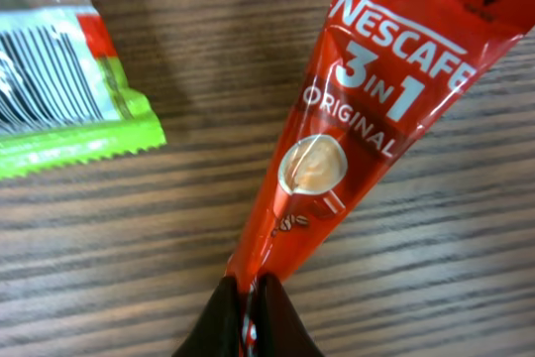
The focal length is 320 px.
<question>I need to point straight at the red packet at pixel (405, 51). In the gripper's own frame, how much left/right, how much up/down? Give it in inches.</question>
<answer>1.4 inches right, then 2.6 inches up.</answer>
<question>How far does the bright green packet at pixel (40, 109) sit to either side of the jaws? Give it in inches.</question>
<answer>1.6 inches left.</answer>
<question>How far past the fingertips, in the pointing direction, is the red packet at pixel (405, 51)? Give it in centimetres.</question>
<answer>Approximately 0.6 centimetres.</answer>
